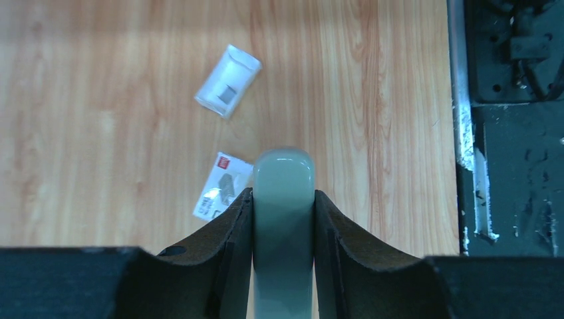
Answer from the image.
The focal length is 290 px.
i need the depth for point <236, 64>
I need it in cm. 23.2 cm.
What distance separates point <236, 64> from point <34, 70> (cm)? 19.2 cm.
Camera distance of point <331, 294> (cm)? 9.3 cm.
